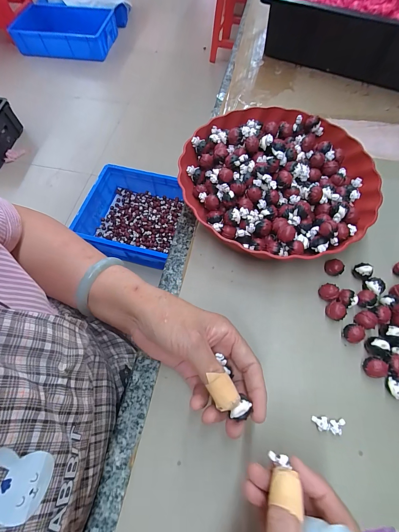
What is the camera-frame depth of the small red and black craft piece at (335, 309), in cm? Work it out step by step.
Edge pixels: (324, 311), (346, 311)
Actual span across the line of sight ≈ 2.4 cm
Apparent span = 346 - 324 = 22 px
Focal length ≈ 250 px
Distance from the camera = focal length * actual span / apparent span = 250 * 2.4 / 22 = 27.3 cm
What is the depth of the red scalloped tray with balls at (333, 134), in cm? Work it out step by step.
Edge pixels: (178, 182), (381, 182)
Actual span across the line of sight ≈ 27.2 cm
Apparent span = 381 - 178 = 203 px
Distance from the camera = focal length * actual span / apparent span = 250 * 27.2 / 203 = 33.5 cm
